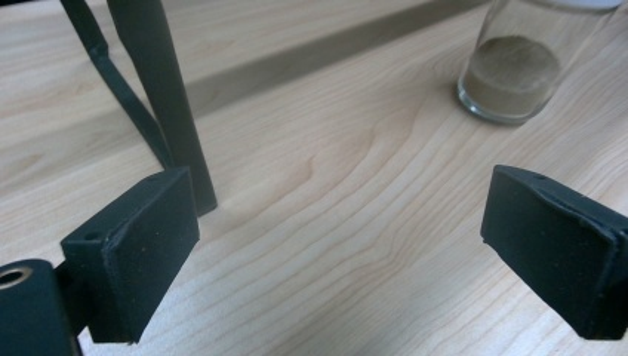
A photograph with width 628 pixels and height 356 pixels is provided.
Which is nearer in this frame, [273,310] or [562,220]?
[562,220]

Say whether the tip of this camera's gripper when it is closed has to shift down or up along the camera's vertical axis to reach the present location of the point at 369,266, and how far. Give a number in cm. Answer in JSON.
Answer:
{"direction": "down", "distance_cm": 3.5}

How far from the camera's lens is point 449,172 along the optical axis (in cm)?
17.4

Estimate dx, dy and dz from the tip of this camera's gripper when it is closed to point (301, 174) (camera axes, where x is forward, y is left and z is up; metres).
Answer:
(0.056, 0.016, 0.004)

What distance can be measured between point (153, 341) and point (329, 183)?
0.327ft

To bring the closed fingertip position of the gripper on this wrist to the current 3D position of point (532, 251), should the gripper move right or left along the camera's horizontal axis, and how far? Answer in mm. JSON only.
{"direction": "right", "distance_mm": 43}

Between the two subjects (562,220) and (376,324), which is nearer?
(562,220)

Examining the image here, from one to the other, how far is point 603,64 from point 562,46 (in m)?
0.166

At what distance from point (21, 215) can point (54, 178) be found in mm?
22

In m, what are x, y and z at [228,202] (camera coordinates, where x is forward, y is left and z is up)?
(0.153, 0.040, -0.011)

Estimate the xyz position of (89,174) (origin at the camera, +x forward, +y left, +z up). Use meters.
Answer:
(0.159, 0.112, 0.002)

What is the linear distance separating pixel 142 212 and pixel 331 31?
25.9 cm

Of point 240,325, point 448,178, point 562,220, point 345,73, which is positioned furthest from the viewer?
point 345,73

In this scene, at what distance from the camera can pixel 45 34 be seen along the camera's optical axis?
25.0cm

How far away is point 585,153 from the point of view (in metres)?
0.192

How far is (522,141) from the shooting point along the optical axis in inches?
7.71

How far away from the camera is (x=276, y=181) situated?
16.3 centimetres

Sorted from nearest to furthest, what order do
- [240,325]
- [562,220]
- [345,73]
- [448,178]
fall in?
[562,220], [240,325], [448,178], [345,73]

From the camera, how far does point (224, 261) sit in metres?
0.133

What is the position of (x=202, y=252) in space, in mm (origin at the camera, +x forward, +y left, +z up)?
(135, 47, -31)

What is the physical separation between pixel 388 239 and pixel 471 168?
0.071 m

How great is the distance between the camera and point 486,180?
172mm

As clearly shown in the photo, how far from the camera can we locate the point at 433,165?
0.177m

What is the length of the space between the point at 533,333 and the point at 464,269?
0.032m

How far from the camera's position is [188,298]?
0.401 feet

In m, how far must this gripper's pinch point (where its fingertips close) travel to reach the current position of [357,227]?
0.043

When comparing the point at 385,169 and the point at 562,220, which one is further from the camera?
the point at 385,169
